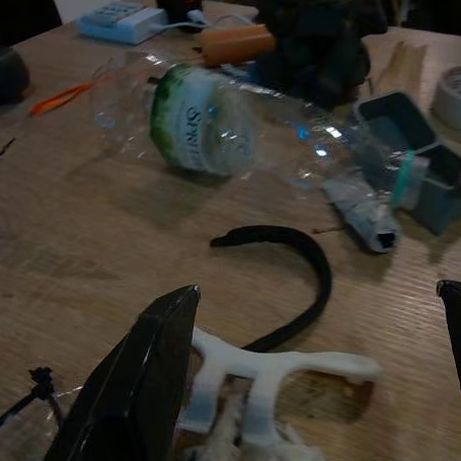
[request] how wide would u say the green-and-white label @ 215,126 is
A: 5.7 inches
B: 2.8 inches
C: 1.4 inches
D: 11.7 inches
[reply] B
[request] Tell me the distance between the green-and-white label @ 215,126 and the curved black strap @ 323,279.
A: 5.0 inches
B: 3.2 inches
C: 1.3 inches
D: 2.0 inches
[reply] A
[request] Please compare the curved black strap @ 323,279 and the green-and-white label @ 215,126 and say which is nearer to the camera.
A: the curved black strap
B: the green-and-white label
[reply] A
